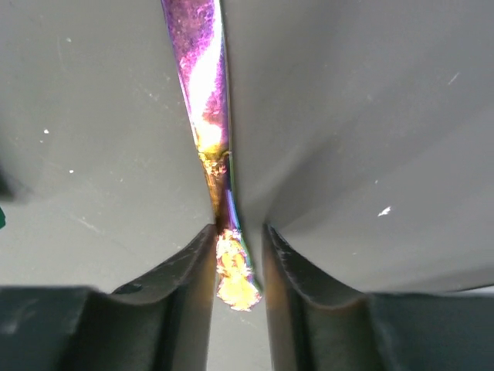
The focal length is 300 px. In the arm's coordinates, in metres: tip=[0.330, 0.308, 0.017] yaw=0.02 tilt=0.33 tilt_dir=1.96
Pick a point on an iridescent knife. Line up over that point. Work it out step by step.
Iridescent knife: at (194, 22)
Going straight down, the gripper lands at: (239, 229)
Offset right in the picture ~ -0.013 m
Offset up in the picture ~ 0.090 m
Picture right, in the arm's axes = (cos(yaw), sin(yaw)) = (cos(0.02), sin(0.02)) = (1.000, 0.020)
Picture up, in the arm's axes = (-sin(yaw), cos(yaw)) = (-0.020, 1.000)
Move = offset right * picture right + offset up * picture up = -0.013 * (1.000, 0.020) + 0.090 * (-0.020, 1.000) = (-0.015, 0.090) m
Target = tip + move = (0.330, 0.308) + (-0.015, 0.090) = (0.315, 0.398) m
Length of the move = sqrt((-0.015)**2 + 0.090**2) = 0.091 m
Lined up before the move (within 0.02 m)? 0.091 >= 0.02, so no
